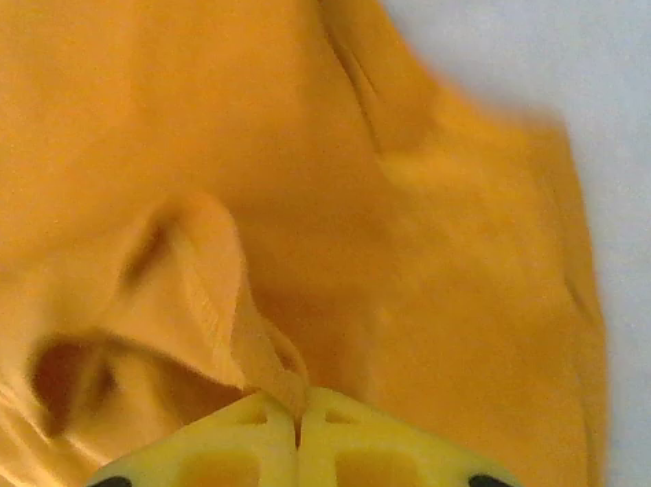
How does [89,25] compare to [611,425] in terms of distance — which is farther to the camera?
[89,25]

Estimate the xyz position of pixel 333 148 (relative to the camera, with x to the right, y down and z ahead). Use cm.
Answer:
(0.3, -3.3, 18.9)

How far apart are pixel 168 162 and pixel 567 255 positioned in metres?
0.143

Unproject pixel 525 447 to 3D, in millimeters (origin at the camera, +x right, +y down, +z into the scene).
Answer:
(66, 68, 187)

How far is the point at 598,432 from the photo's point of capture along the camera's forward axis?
6.91 inches

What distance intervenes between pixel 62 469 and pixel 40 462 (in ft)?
0.041

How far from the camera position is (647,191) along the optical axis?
161 millimetres

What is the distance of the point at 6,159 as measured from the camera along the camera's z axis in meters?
0.224

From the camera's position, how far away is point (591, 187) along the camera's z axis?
165mm

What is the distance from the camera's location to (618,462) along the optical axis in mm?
175

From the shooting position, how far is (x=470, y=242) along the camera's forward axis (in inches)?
7.27

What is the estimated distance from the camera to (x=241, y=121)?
0.194 m

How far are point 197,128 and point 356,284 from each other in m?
0.083

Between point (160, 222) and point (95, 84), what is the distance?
6.6 cm

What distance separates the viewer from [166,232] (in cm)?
19.6

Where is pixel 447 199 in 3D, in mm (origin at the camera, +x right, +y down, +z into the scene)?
(41, -15, 184)

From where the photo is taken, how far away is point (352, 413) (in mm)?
81

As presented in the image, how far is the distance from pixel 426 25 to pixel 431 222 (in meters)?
0.065

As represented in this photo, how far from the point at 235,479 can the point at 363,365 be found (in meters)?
0.127

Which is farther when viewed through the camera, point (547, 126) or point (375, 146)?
point (375, 146)

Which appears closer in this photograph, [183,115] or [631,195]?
[631,195]
